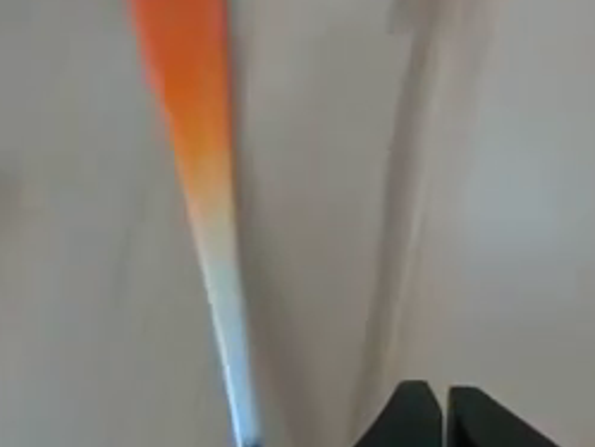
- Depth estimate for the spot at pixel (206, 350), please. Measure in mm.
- Roughly 176 millimetres.
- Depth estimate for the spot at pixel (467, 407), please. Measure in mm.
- Roughly 94 millimetres.
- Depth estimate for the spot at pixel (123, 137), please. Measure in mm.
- Roughly 179 millimetres.
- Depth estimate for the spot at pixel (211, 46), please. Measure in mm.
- Roughly 177 millimetres.
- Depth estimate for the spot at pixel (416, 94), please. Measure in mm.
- Roughly 174 millimetres.
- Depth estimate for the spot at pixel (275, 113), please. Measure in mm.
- Roughly 177 millimetres.
